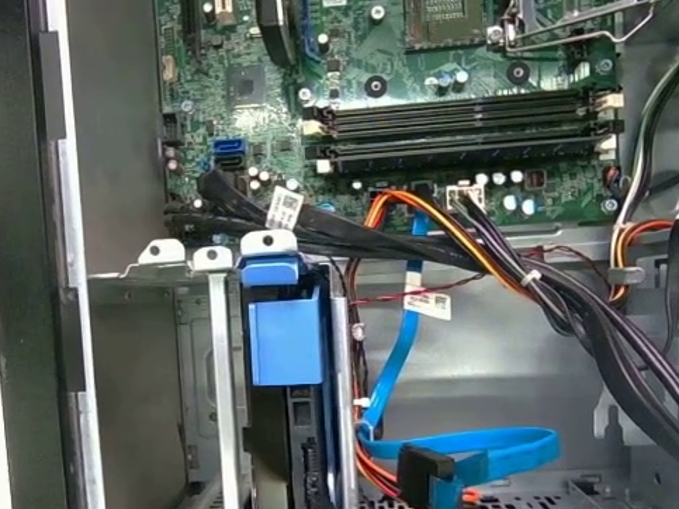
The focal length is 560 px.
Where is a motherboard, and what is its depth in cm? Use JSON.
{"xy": [329, 90], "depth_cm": 30.9}
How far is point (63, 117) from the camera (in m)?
0.17
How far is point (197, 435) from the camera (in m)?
0.34
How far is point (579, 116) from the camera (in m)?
0.29
